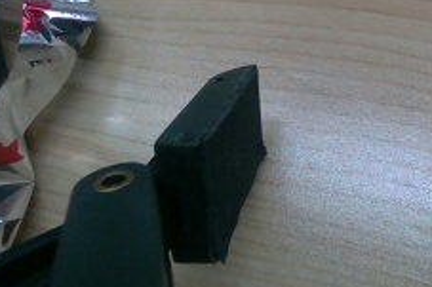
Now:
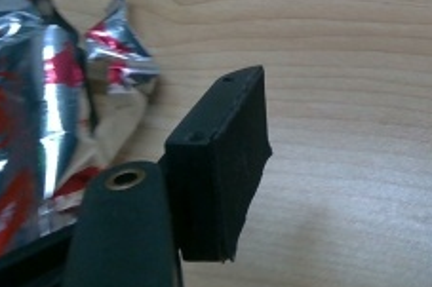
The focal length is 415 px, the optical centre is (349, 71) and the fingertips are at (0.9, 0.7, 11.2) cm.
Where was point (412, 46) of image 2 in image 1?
[420, 10]
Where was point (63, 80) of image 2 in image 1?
out of view
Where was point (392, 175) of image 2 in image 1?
[389, 171]
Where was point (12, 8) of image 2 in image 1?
out of view
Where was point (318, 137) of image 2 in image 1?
[300, 116]
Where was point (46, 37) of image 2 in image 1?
out of view
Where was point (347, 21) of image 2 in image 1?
out of view
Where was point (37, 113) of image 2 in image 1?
out of view
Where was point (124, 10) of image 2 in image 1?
out of view
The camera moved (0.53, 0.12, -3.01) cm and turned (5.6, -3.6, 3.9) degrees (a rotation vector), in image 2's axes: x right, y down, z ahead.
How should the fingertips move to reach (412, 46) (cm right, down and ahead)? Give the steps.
In image 1: (420, 10)
Lens distortion: small
Corrected for the turn = (420, 10) rotated by (-5.6, 3.6, -3.9) degrees = (443, 45)
Disparity in x = 443 - 412 = 31 px
Pixels from centre = 443 - 349 = 94 px
Depth = (focal length · move right - pixels from centre · move ahead) / disparity = (415 · 0.53 - 94 · (-3.01)) / 31 = (219.95 - (-282.94)) / 31 = 502.89 / 31 = 16.2 cm
Right of the camera = (x - centre x) · depth / focal length = (412 - 349) · 16.2 / 415 = 2.5 cm
Down from the camera = (y - centre y) · depth / focal length = (46 - 71) · 16.2 / 415 = -1.0 cm
From the fingertips = (right, down, depth) - fingertips = (2.5, -1.0, 16.2) - (0.9, 0.7, 11.2) = (1.6, -1.7, 5.0) cm
Between the fingers? no
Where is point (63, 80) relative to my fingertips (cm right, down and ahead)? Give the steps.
In image 1: out of view, so can't triangulate
Depth ≈ 12.3 cm
Right of the camera = (x - centre x) · depth / focal length = (63 - 349) · 12.3 / 415 = -8.5 cm
Down from the camera = (y - centre y) · depth / focal length = (80 - 71) · 12.3 / 415 = 0.3 cm
From the fingertips = (right, down, depth) - fingertips = (-8.5, 0.3, 12.3) - (0.9, 0.7, 11.2) = (-9.4, -0.4, 1.1) cm
Between the fingers? no
